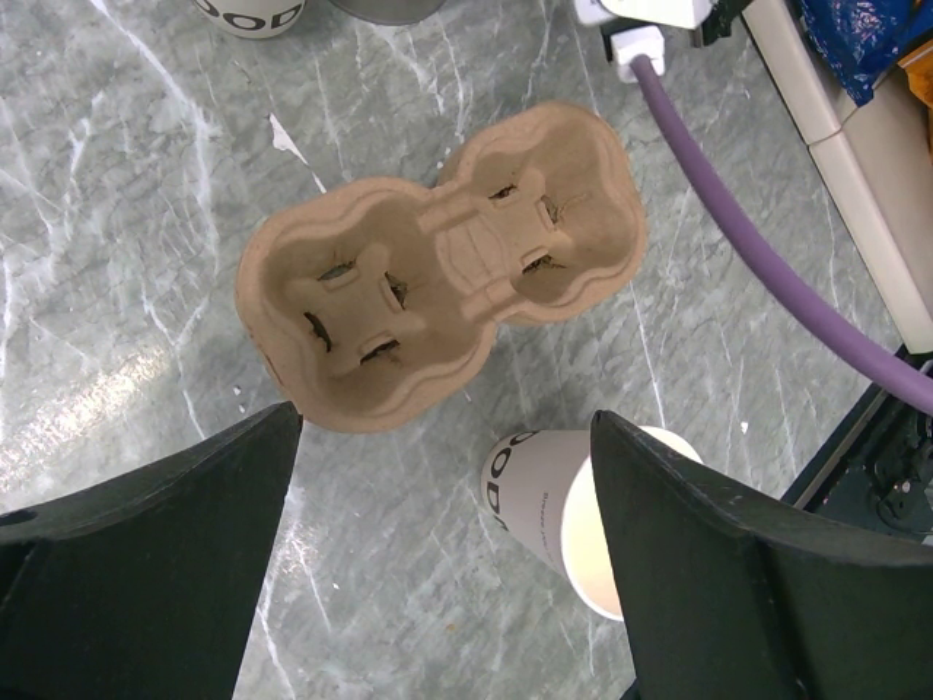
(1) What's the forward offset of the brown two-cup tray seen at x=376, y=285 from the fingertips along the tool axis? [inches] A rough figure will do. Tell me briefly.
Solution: It's 5in.
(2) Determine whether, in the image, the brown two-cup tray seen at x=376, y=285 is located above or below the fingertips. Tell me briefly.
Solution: The brown two-cup tray seen at x=376, y=285 appears above the fingertips in the image.
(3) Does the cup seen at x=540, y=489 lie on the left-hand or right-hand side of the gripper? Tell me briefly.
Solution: right
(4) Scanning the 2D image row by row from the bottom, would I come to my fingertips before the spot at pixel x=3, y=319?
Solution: Yes.
